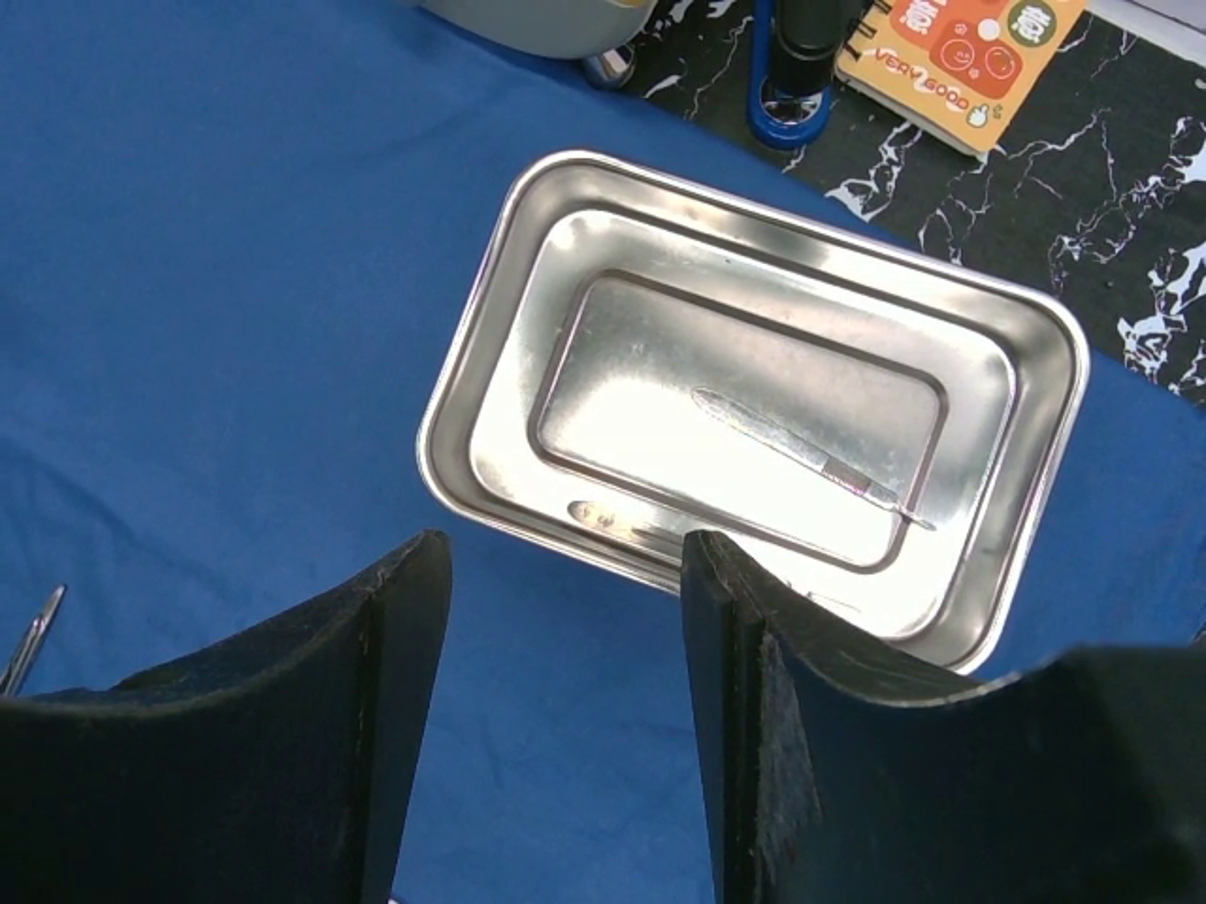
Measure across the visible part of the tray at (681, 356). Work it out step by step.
Real size ≈ 23.6 cm
Opposite edges: (463, 318), (1042, 501)
Size in the image = √((1042 - 463)² + (501 - 318)²) = 607 px
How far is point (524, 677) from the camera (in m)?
0.334
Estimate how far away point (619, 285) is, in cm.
34.3
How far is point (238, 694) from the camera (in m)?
0.064
